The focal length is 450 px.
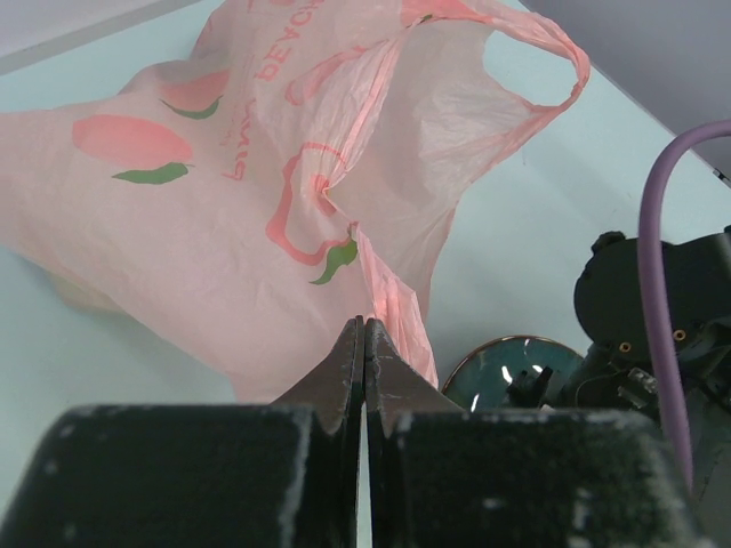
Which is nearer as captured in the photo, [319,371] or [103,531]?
[103,531]

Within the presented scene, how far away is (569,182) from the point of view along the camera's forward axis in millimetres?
572

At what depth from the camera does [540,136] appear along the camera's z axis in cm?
59.4

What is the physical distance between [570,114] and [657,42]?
0.200 meters

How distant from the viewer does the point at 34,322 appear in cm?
34.4

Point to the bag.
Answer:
(251, 194)

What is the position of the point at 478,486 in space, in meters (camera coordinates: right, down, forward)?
(0.007, 0.015, 0.030)

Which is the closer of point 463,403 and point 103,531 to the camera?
point 103,531

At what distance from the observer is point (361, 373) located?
0.098 m

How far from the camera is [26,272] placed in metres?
0.357

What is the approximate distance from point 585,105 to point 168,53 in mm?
568

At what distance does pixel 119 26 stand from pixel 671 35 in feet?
2.472

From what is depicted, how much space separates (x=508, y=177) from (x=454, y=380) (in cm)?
28.1

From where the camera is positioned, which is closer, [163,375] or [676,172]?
[163,375]

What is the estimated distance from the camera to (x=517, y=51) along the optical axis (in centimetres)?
66.1

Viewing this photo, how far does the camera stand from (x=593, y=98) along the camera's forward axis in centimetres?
66.3

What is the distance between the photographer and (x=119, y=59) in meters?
0.464

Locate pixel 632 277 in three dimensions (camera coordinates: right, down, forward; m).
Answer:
(0.121, 0.003, 0.207)
